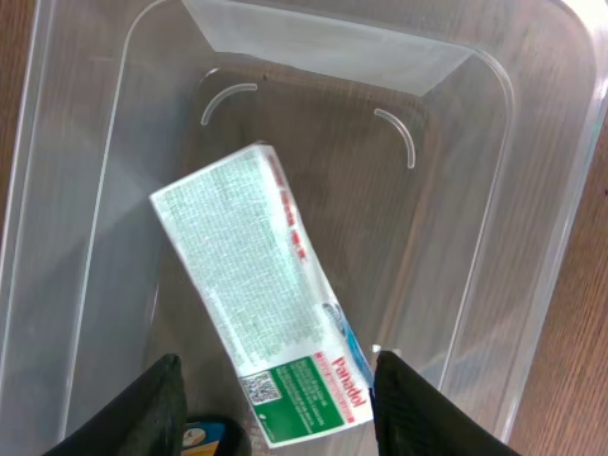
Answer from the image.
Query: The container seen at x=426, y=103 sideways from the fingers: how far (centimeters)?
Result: 6.6 centimeters right.
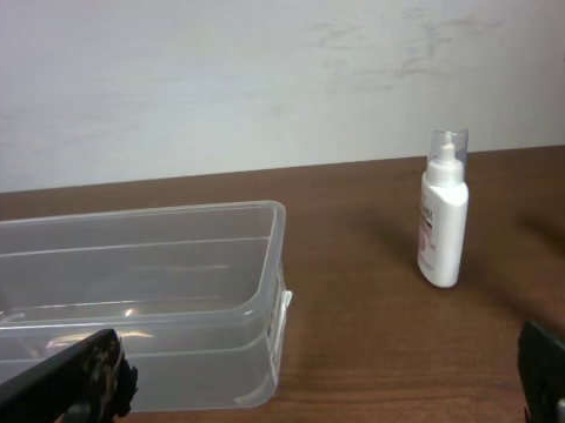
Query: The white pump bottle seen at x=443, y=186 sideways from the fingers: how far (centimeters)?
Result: 10.9 centimeters right.
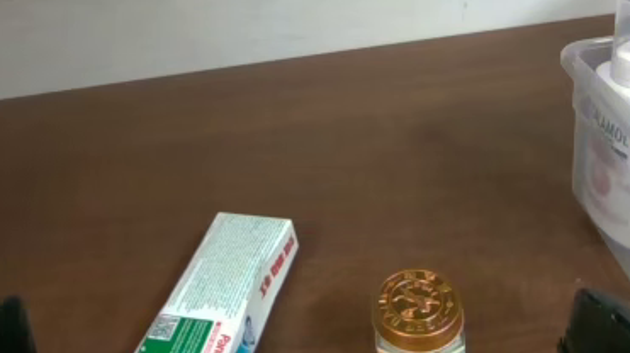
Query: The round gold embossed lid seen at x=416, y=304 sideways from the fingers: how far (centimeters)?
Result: 5.0 centimeters right.
